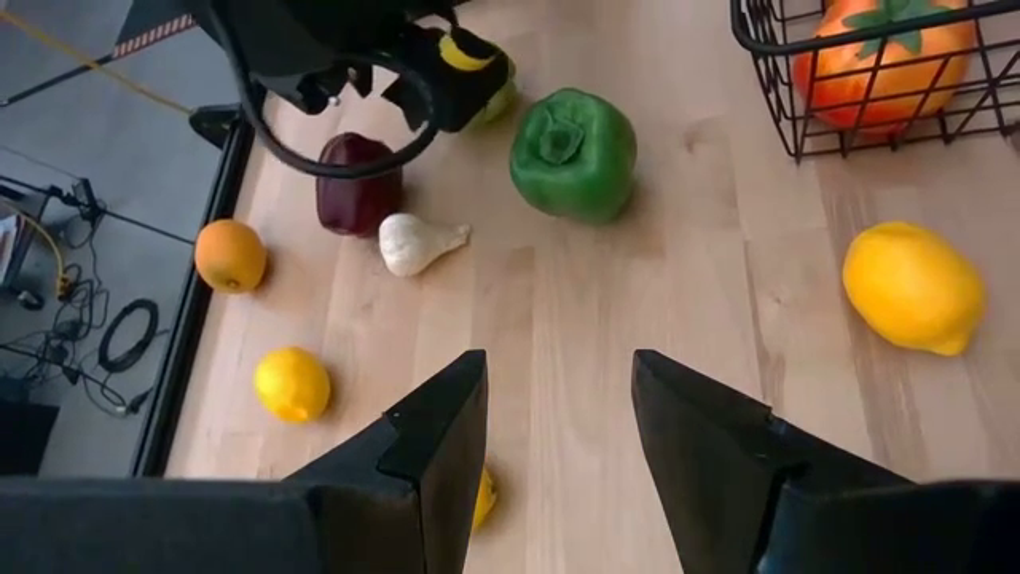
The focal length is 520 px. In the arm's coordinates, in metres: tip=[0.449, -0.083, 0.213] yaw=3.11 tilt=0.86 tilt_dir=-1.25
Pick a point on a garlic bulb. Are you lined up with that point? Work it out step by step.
Garlic bulb: at (416, 241)
Going straight down, the gripper lands at: (676, 478)
Error right in the picture ≈ -0.161 m
Error up in the picture ≈ 0.171 m
Picture right, in the arm's axes = (cos(yaw), sin(yaw)) = (cos(3.11), sin(3.11)) = (-1.000, 0.032)
Picture up, in the arm's axes = (-sin(yaw), cos(yaw)) = (-0.032, -1.000)
Move = error right × picture right + error up × picture up = -0.161 × (-1.000, 0.032) + 0.171 × (-0.032, -1.000) = (0.156, -0.176) m
Target = tip + move = (0.449, -0.083) + (0.156, -0.176) = (0.605, -0.259) m
Distance to move = √(0.156² + (-0.176)²) = 0.235 m
Lined up (within 0.02 m)? 0.235 ≥ 0.02, so no
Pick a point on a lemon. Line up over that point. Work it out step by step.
Lemon: at (912, 281)
Going straight down, the gripper lands at: (676, 478)
Error right in the picture ≈ 0.122 m
Error up in the picture ≈ 0.077 m
Picture right, in the arm's axes = (cos(yaw), sin(yaw)) = (cos(3.11), sin(3.11)) = (-1.000, 0.032)
Picture up, in the arm's axes = (-sin(yaw), cos(yaw)) = (-0.032, -1.000)
Move = error right × picture right + error up × picture up = 0.122 × (-1.000, 0.032) + 0.077 × (-0.032, -1.000) = (-0.124, -0.073) m
Target = tip + move = (0.449, -0.083) + (-0.124, -0.073) = (0.325, -0.156) m
Distance to move = √((-0.124)² + (-0.073)²) = 0.144 m
Lined up already (within 0.02 m)? 0.144 ≥ 0.02, so no
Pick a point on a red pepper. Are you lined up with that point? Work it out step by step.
Red pepper: at (356, 201)
Going straight down, the gripper lands at: (676, 478)
Error right in the picture ≈ -0.214 m
Error up in the picture ≈ 0.212 m
Picture right, in the arm's axes = (cos(yaw), sin(yaw)) = (cos(3.11), sin(3.11)) = (-1.000, 0.032)
Picture up, in the arm's axes = (-sin(yaw), cos(yaw)) = (-0.032, -1.000)
Move = error right × picture right + error up × picture up = -0.214 × (-1.000, 0.032) + 0.212 × (-0.032, -1.000) = (0.207, -0.219) m
Target = tip + move = (0.449, -0.083) + (0.207, -0.219) = (0.656, -0.302) m
Distance to move = √(0.207² + (-0.219)²) = 0.301 m
Lined up (within 0.02 m)? 0.301 ≥ 0.02, so no
